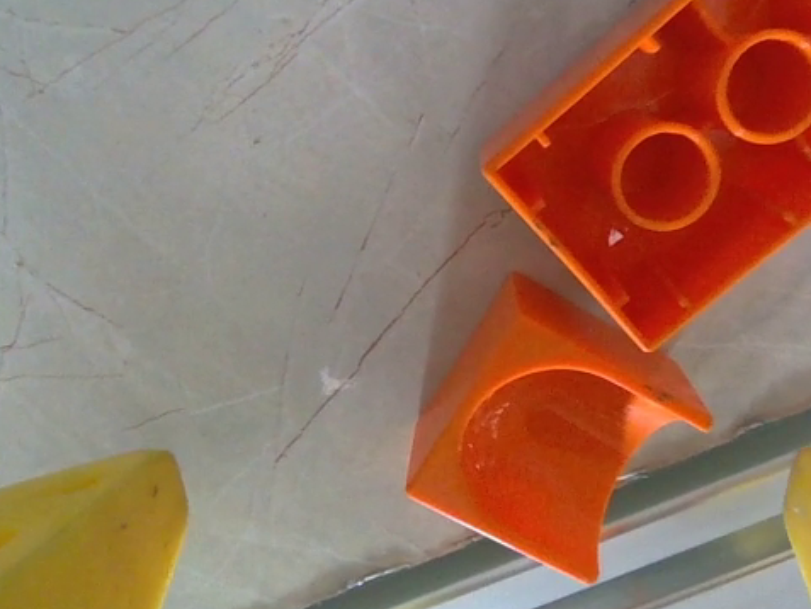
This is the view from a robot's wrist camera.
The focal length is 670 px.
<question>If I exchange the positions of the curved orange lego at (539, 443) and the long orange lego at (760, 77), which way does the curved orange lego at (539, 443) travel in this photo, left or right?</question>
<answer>Right</answer>
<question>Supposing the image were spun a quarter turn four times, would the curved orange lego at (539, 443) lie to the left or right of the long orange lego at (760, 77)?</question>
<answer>Left</answer>
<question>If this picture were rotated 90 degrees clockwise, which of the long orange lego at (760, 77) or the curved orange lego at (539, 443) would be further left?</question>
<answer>The curved orange lego</answer>
